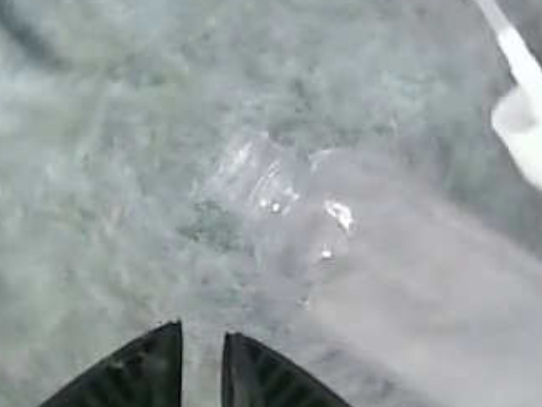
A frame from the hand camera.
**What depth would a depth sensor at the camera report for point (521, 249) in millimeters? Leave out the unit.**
194

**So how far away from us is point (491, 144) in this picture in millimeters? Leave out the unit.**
184

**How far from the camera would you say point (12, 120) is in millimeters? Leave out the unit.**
181

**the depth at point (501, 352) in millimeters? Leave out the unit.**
205

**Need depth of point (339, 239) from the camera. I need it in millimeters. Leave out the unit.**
193

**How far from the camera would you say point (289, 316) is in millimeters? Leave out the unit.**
202

